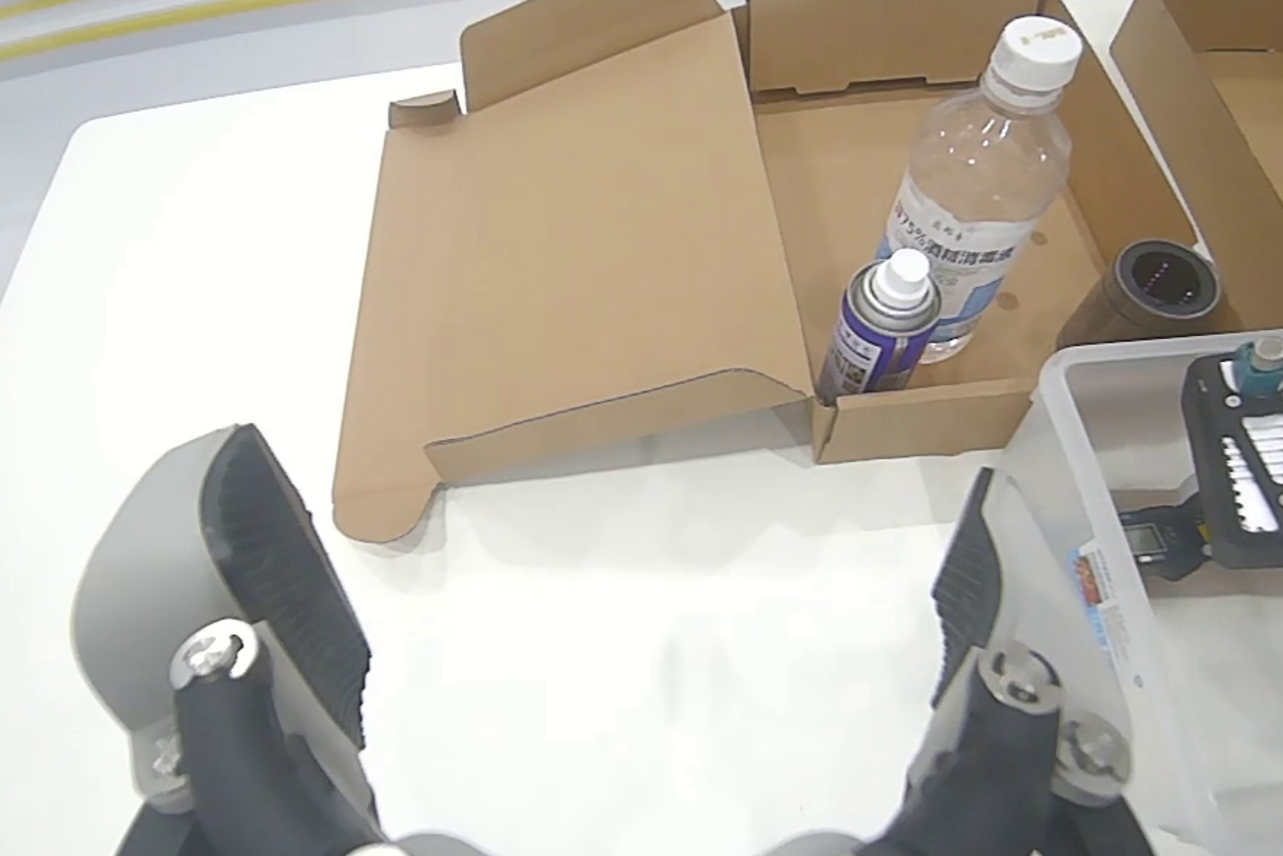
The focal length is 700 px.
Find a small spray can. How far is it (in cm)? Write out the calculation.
Position in the image: (892, 301)
Edges: (840, 317), (926, 343)
Size in the image = √((926 - 840)² + (343 - 317)²) = 90 px
Actual size ≈ 4.0 cm
Distance = focal length · actual size / size in the image = 700 · 4.0 / 90 = 31.1 cm
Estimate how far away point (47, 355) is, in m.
0.47
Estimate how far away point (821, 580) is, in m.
0.35
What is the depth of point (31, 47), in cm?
215.2
